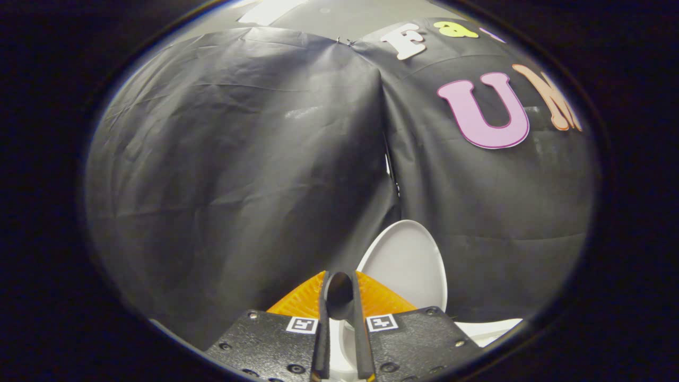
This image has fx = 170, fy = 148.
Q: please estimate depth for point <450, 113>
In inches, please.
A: 15.9
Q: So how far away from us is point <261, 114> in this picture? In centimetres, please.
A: 46.8
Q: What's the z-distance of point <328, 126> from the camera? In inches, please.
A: 19.2
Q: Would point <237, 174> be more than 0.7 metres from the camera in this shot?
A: No.
